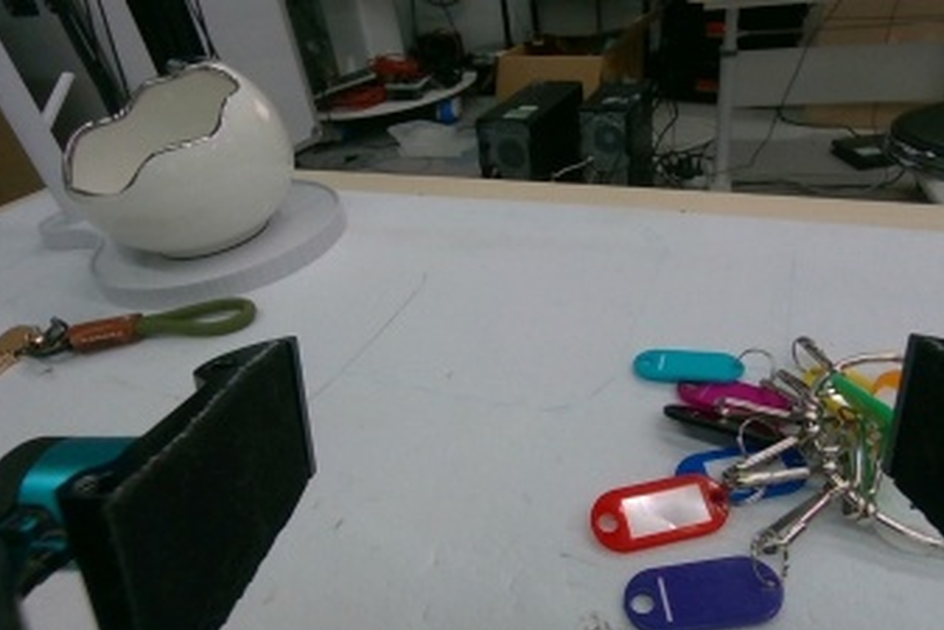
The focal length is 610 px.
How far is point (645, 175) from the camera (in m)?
1.853
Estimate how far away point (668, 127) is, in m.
2.237
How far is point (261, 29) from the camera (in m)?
2.155
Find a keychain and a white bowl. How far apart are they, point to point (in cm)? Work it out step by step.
Keychain: pixel (211, 317), depth ≈ 35.2 cm
White bowl: pixel (180, 166), depth ≈ 33.5 cm
Gap across the image ≈ 8.4 cm
Depth gap = 35.2 − 33.5 = 1.7 cm
Straight-line distance = √(gap across the image² + depth gap²) = √(8.4² + 1.7²) = 8.6 cm
